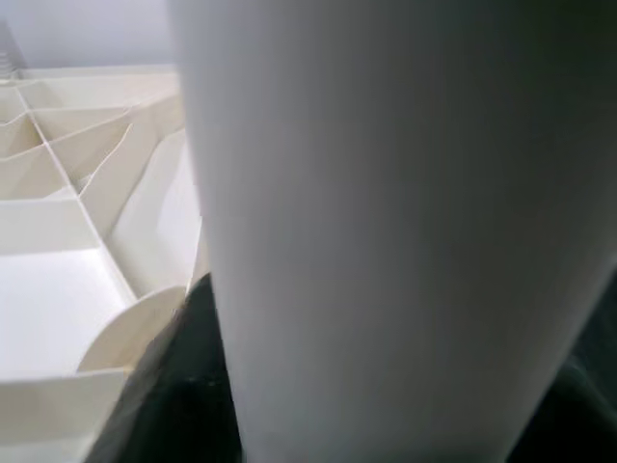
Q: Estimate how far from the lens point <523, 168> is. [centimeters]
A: approx. 4.0cm
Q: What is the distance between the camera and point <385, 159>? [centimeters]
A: approx. 4.1cm
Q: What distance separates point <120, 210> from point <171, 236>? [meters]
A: approx. 0.059m
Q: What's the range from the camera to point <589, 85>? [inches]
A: approx. 1.4in
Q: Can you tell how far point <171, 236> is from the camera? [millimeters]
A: approx. 229mm
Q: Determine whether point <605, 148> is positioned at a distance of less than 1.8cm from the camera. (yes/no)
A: no
